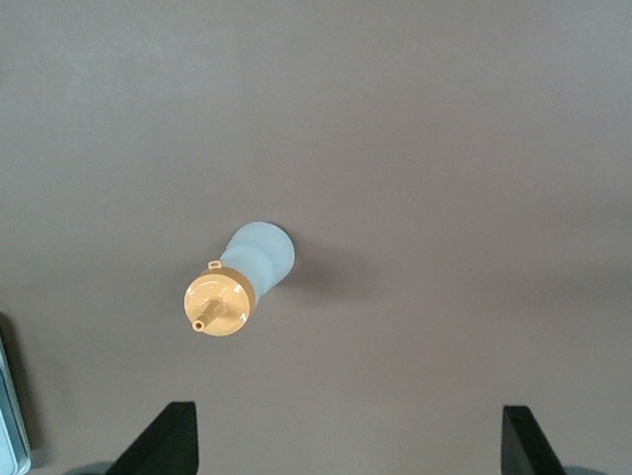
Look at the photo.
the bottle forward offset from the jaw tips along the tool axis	24 cm.
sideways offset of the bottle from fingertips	12 cm to the left.
